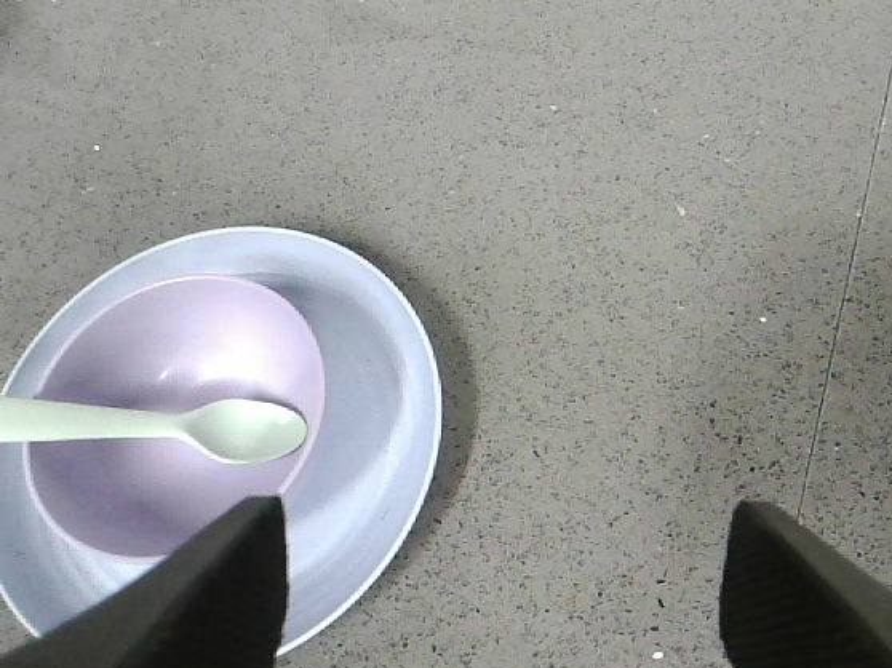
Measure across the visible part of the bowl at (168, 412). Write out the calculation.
True size ≈ 13.2 cm
Edge pixels: (32, 484), (314, 337)
Size in pixels = √((314 - 32)² + (484 - 337)²) = 318 px
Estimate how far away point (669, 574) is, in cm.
35.1
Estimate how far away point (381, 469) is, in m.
0.38
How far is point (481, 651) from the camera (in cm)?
34.5
